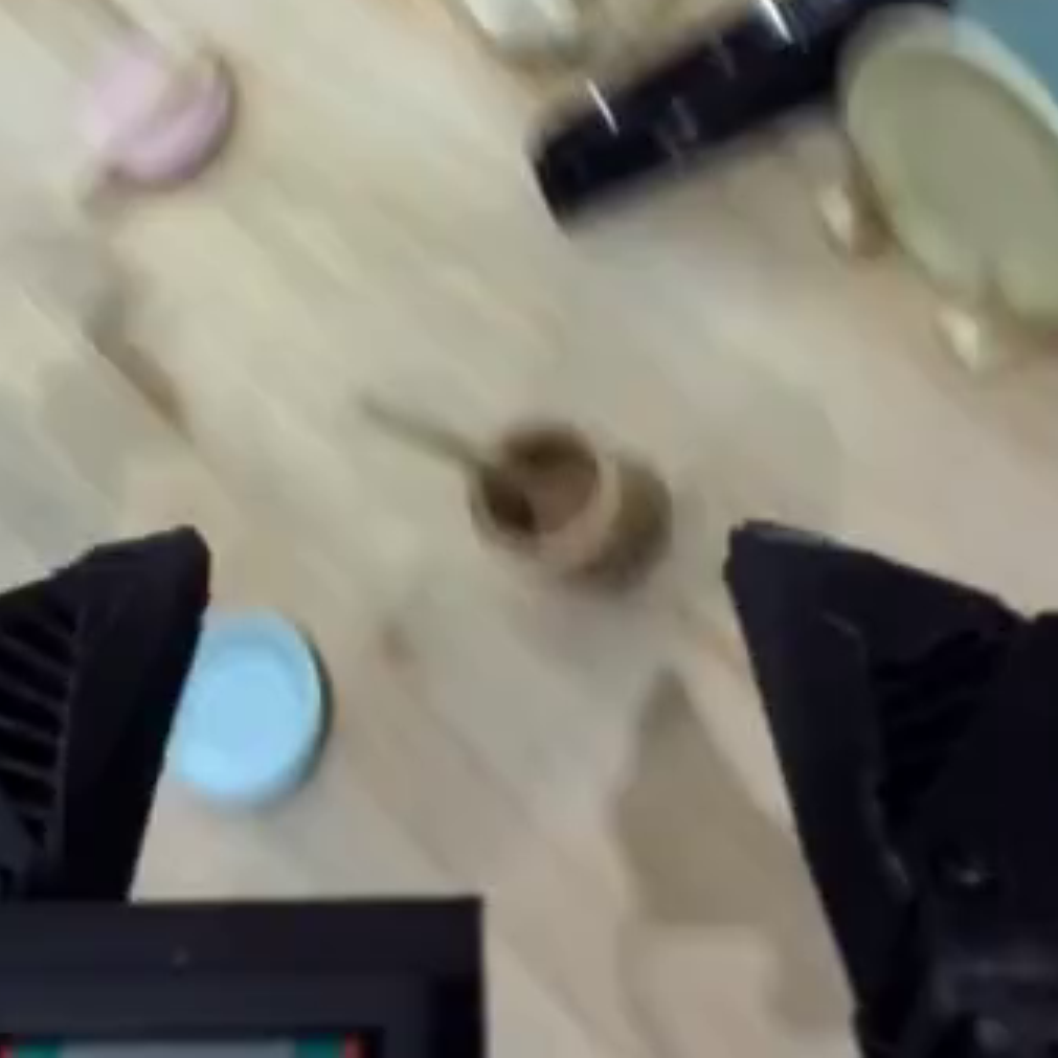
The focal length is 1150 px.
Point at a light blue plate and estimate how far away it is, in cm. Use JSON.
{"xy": [252, 698], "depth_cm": 49.2}
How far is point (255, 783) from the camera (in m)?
0.475
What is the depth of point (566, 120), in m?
0.471
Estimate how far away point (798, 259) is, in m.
0.463
